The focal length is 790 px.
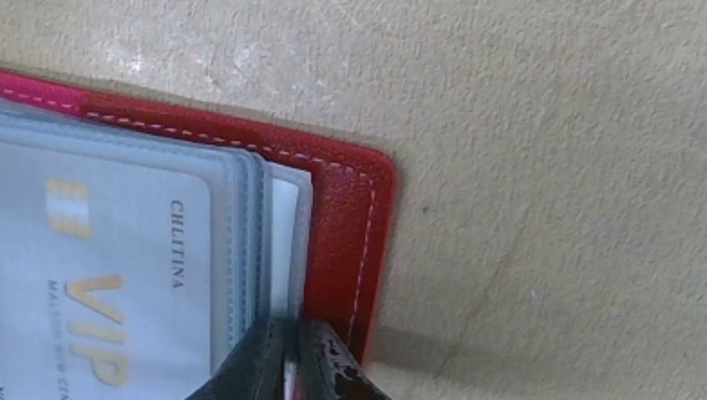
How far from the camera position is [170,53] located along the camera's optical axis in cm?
13.4

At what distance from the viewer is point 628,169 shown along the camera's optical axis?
126 millimetres

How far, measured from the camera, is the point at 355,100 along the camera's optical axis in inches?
5.15

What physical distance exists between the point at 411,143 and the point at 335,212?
18mm

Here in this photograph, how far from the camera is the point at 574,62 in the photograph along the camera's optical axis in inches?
4.73

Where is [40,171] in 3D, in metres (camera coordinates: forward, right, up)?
(0.139, -0.057, 0.005)

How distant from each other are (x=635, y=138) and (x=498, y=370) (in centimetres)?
5.0

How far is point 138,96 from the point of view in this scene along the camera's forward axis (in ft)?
0.459

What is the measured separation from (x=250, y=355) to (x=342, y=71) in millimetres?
48

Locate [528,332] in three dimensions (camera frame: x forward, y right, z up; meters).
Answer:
(0.142, 0.031, -0.024)

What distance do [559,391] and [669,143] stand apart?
0.167ft

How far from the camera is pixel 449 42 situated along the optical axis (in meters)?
0.123

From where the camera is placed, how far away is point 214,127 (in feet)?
0.451

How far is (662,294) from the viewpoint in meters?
0.134

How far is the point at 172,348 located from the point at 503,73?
0.080 metres

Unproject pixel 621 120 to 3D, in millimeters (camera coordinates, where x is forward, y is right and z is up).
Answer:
(122, 41, 12)

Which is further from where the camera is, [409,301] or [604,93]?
[409,301]

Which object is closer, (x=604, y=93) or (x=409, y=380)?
(x=604, y=93)

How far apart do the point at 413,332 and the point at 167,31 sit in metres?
0.070

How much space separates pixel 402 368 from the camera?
15.2 centimetres
